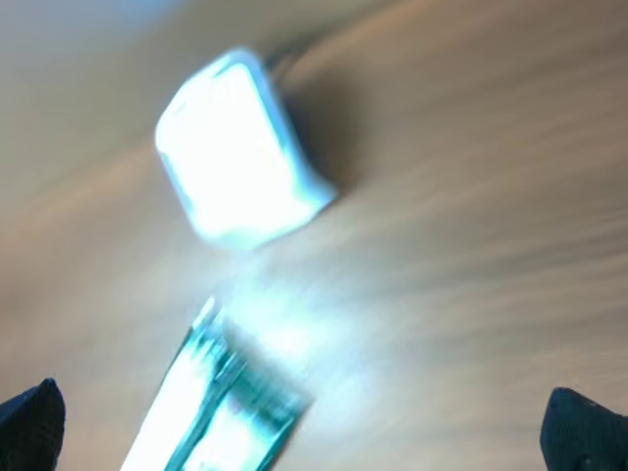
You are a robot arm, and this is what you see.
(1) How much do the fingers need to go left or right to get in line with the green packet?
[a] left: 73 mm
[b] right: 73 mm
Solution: a
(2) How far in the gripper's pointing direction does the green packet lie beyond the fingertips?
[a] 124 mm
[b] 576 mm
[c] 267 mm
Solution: c
